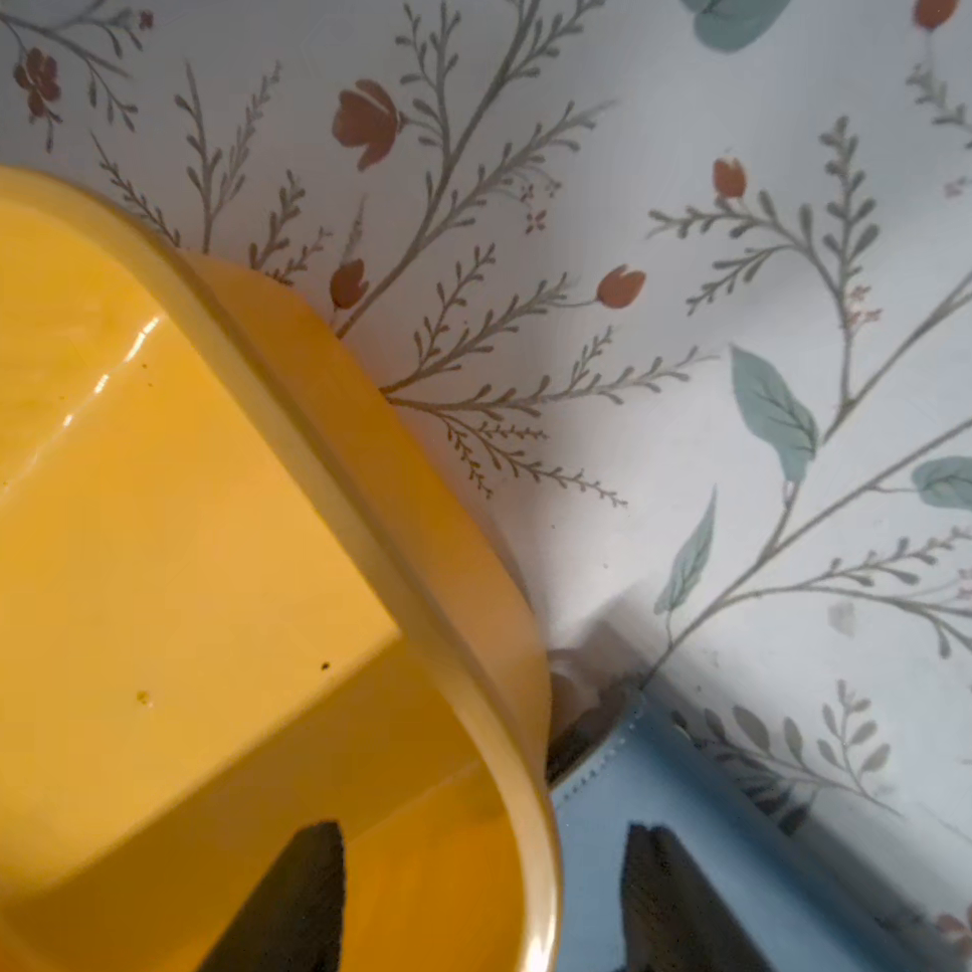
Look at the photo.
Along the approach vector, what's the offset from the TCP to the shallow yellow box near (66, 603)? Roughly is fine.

~10 cm

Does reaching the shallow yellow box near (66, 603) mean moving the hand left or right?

left

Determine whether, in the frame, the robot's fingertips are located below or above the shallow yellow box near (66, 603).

below

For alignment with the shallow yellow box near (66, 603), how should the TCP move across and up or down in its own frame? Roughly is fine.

13 cm to the left, 3 cm down

